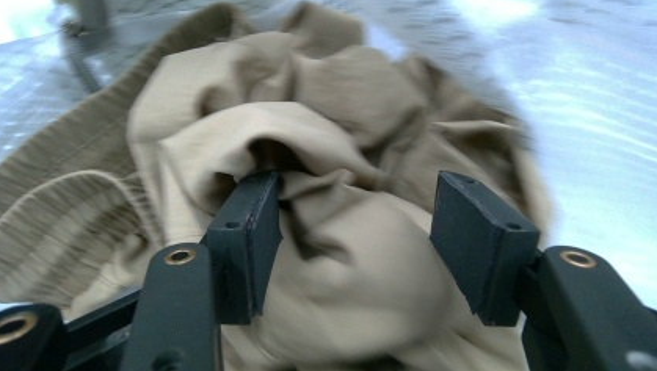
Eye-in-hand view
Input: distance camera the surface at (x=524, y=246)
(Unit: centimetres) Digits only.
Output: 7.2
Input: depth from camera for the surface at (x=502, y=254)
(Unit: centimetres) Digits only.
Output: 7.3
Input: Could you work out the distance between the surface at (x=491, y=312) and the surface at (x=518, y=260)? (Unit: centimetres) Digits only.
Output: 1.4
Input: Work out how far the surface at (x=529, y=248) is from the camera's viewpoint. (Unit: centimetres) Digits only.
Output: 7.2
